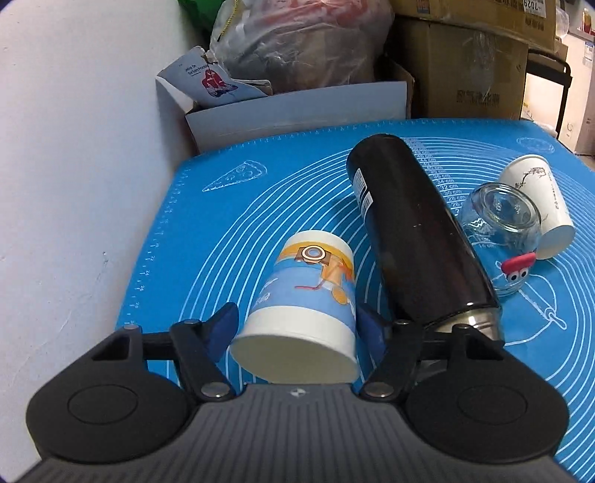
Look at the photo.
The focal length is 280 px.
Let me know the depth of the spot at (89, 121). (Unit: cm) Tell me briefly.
Somewhere near 20.4 cm.

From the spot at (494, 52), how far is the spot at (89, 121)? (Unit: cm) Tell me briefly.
Best guess: 63.4 cm.

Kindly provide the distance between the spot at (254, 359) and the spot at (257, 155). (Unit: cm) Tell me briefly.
Somewhere around 31.2 cm.

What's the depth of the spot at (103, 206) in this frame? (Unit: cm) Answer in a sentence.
I'd estimate 23.1 cm.

